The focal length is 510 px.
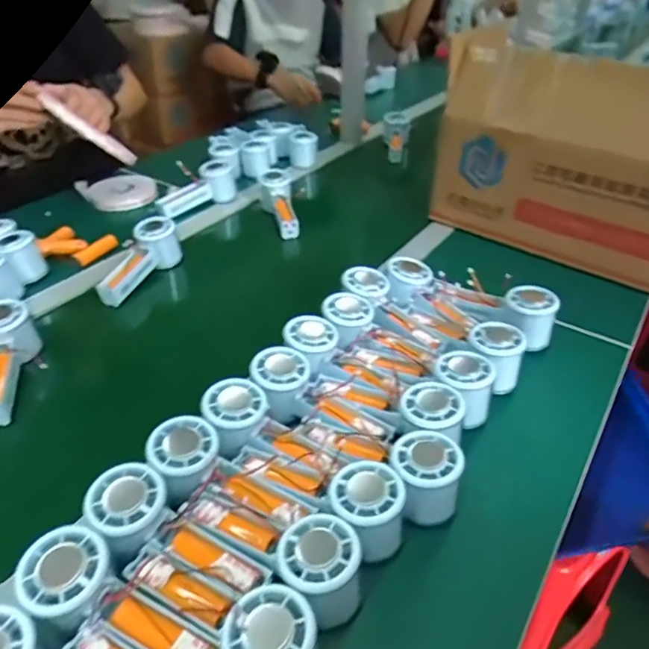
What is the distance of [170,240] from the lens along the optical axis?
0.73 metres

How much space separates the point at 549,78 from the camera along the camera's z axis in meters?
0.69

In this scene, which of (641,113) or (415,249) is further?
(415,249)

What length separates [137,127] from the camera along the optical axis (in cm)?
166.7

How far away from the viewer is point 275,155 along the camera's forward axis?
1.04 m

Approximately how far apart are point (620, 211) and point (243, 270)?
2.078ft

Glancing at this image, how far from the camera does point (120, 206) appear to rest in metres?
0.89

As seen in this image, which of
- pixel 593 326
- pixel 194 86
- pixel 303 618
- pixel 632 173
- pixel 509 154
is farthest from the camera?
pixel 194 86

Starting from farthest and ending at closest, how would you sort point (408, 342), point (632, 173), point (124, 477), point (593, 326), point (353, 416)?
point (593, 326) → point (632, 173) → point (408, 342) → point (353, 416) → point (124, 477)

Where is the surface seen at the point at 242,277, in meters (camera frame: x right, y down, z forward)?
(-0.161, -0.092, 0.998)

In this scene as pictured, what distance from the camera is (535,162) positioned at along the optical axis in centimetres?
70.1

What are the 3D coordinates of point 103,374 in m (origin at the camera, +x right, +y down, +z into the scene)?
(-0.412, 0.093, 0.954)

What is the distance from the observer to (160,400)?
3.285 feet

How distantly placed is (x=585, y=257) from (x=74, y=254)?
0.74 metres

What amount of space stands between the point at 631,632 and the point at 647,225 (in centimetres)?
81.3

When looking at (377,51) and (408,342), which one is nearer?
(408,342)

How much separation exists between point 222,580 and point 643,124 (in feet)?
2.39

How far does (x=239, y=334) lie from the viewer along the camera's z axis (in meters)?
1.04

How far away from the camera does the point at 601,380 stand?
0.66m

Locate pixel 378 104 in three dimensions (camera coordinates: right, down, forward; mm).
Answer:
(157, -638, 1487)

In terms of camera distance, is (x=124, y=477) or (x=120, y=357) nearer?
(x=124, y=477)

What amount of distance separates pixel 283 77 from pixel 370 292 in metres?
0.93

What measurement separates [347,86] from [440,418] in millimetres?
886
